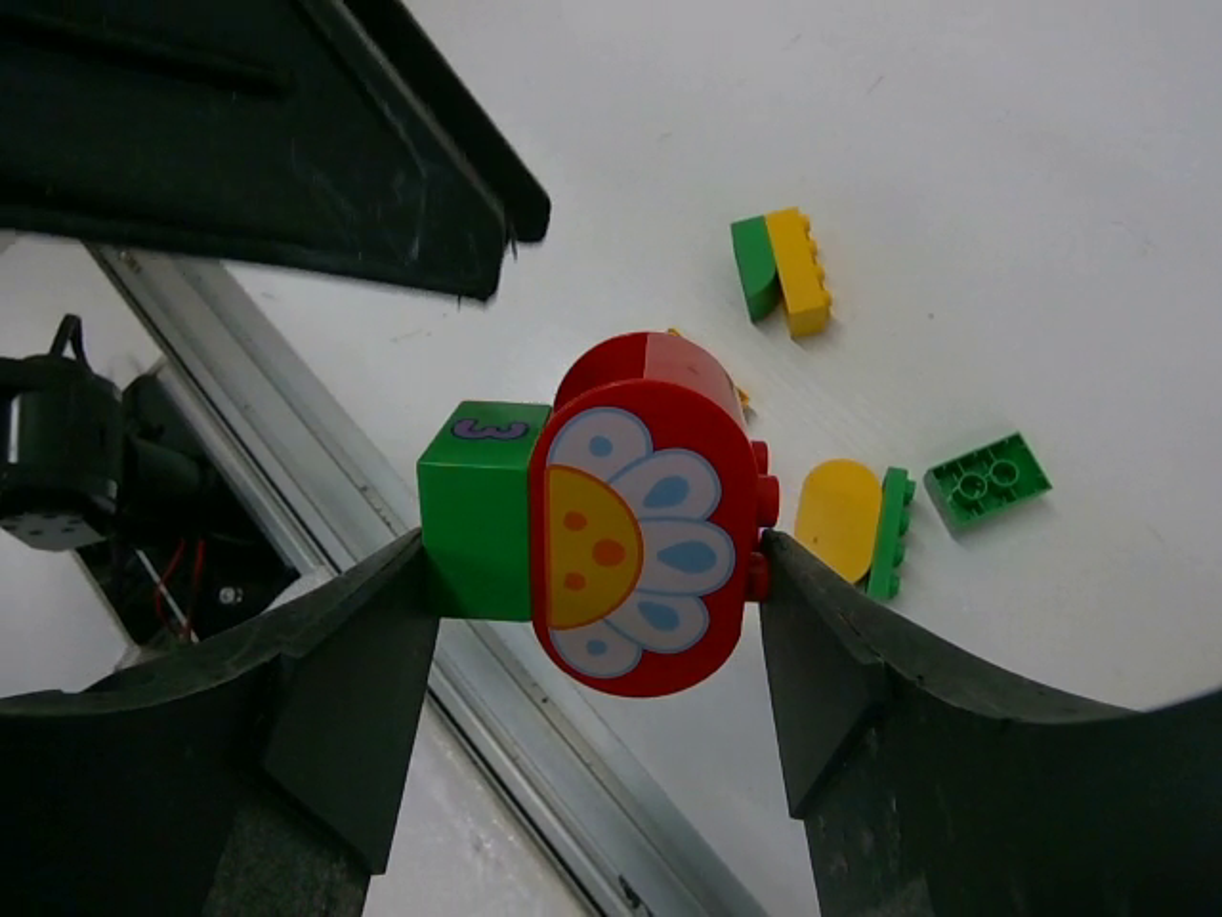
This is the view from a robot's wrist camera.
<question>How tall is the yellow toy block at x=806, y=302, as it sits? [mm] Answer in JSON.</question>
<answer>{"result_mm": 32}</answer>
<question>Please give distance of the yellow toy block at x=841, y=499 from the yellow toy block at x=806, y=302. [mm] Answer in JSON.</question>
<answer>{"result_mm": 108}</answer>
